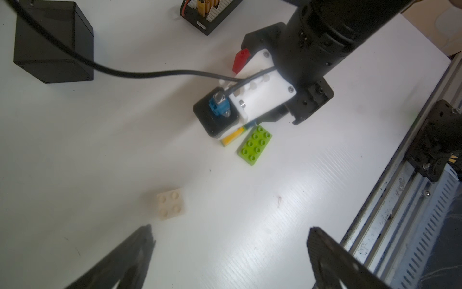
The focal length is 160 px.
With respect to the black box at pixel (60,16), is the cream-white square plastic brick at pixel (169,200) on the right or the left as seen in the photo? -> Right
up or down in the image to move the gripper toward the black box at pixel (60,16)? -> Up
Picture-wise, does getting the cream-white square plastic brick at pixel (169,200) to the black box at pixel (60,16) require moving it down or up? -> Up
